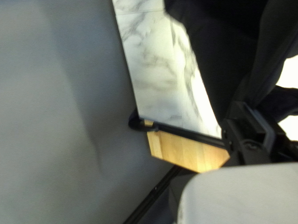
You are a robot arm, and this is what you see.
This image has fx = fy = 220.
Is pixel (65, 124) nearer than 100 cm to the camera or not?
Yes.
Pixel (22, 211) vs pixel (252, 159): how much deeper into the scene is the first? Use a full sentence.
The depth of pixel (22, 211) exceeds that of pixel (252, 159) by 40.8 cm.
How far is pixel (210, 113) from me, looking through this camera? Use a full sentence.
Pixel (210, 113) appears at a camera distance of 54.4 cm.
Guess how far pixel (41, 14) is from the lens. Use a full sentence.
The z-distance from the camera to pixel (41, 14) is 46.3 cm.
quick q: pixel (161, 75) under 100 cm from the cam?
Yes.
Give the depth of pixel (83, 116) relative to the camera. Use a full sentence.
From the lens, pixel (83, 116) is about 58.5 cm away.
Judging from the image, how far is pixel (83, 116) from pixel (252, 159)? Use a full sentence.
The 3D distance between pixel (83, 116) and pixel (252, 159) comes to 52.9 cm.
